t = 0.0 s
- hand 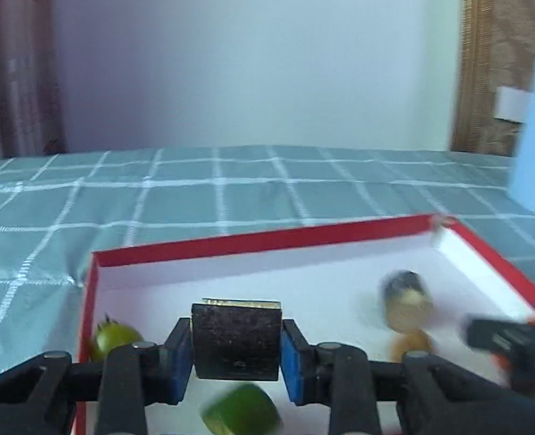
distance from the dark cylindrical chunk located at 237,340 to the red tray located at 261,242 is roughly 18.8 cm
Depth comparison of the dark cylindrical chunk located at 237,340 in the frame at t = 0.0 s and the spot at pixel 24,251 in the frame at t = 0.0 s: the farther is the spot at pixel 24,251 in the frame at t = 0.0 s.
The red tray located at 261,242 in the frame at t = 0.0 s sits 32.3 cm from the camera.
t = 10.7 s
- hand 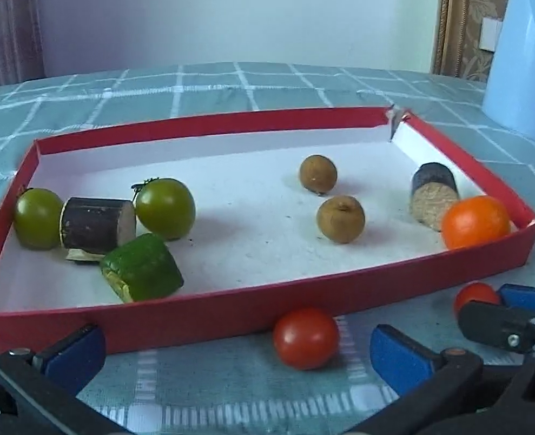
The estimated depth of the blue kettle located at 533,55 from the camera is 42.5 cm.
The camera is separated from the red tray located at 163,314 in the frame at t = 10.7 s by 14.8 cm.
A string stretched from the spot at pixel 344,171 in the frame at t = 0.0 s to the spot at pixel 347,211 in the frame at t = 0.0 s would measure 13.9 cm.
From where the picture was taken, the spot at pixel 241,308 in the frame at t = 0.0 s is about 13.9 cm away.
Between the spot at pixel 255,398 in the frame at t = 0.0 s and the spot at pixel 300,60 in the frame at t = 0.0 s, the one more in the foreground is the spot at pixel 255,398 in the frame at t = 0.0 s.
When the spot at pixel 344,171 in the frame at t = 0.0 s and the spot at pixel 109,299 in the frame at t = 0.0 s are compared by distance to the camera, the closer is the spot at pixel 109,299 in the frame at t = 0.0 s.
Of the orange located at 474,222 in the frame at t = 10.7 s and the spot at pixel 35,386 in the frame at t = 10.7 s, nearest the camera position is the spot at pixel 35,386 in the frame at t = 10.7 s.
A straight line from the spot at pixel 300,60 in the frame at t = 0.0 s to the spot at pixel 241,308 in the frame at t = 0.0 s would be 106.1 cm long.
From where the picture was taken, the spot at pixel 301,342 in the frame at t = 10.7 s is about 15.6 cm away.
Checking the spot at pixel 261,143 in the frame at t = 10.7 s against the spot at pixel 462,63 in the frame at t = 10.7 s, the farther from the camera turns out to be the spot at pixel 462,63 in the frame at t = 10.7 s.
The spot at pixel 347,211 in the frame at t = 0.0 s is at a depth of 45.5 cm.
